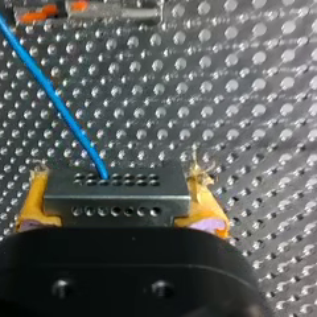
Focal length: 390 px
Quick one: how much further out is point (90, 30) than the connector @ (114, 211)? 0.229 meters
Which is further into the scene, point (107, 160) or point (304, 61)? point (107, 160)
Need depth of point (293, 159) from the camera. 0.328 meters
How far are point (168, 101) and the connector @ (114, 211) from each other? 0.239 meters
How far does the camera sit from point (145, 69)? 0.340 meters
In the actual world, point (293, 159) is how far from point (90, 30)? 0.201 meters
